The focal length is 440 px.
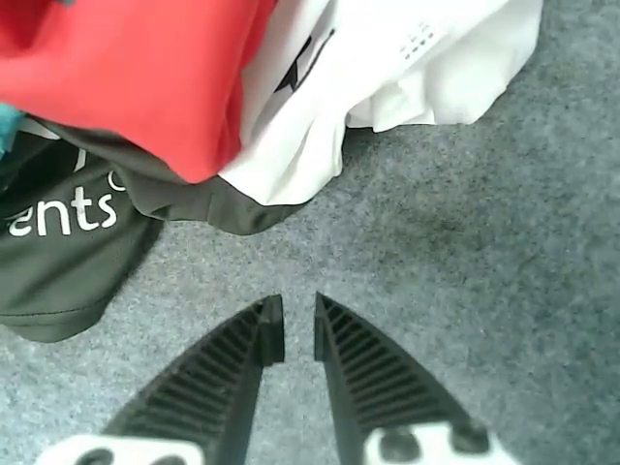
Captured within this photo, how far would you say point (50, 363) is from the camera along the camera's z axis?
21.5 centimetres

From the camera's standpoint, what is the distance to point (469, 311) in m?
0.20

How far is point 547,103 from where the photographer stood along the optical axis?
195mm

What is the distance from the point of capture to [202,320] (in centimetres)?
21.0

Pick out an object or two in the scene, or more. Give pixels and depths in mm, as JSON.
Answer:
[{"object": "white shirt", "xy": [387, 58], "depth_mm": 118}, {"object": "red shirt", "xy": [127, 68], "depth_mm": 101}, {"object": "black shirt", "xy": [58, 252], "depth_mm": 179}]

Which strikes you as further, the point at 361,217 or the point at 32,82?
the point at 361,217

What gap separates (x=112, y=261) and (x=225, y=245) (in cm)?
4.9

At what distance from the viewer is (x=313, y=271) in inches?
8.08

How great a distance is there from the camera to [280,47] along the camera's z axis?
0.12 m

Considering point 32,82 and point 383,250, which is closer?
point 32,82

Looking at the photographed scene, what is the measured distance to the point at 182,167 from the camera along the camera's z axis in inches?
4.76

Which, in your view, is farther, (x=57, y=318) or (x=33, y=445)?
(x=33, y=445)

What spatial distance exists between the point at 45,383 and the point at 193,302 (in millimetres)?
85

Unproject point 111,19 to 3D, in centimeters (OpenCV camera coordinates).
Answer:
(-4.3, -4.7, 9.6)

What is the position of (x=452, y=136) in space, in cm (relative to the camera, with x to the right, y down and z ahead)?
(6.5, -4.4, 19.8)

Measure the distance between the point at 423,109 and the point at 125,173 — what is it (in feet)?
0.38

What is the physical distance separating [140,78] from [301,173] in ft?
0.21

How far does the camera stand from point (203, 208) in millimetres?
185
